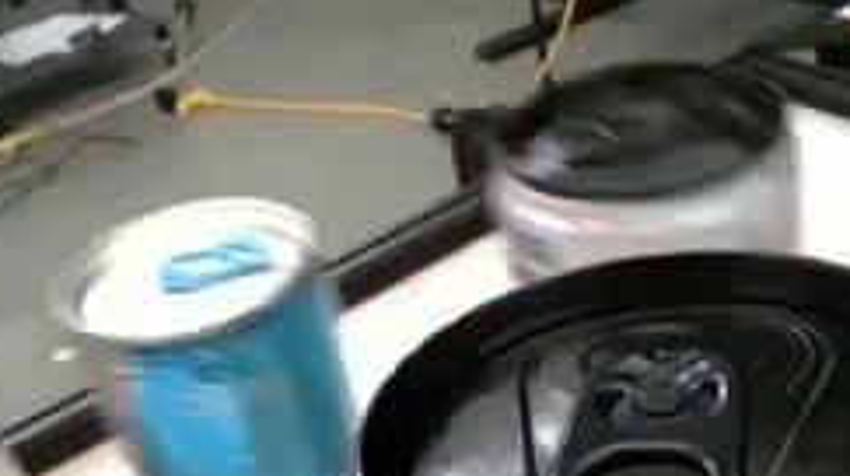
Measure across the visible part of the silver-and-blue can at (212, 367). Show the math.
Actual size ≈ 5.2 cm
Edge pixels: (109, 419), (337, 305)
Apparent size = √((337 - 109)² + (419 - 305)²) = 255 px
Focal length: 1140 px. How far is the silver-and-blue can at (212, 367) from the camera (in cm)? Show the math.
Depth = focal length × actual size / apparent size = 1140 × 5.2 / 255 = 23.2 cm
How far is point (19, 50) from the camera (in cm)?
333.7
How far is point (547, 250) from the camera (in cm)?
20.4
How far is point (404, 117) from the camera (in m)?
2.895
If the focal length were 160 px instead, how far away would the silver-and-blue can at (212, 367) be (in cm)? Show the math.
Depth = focal length × actual size / apparent size = 160 × 5.2 / 255 = 3.3 cm
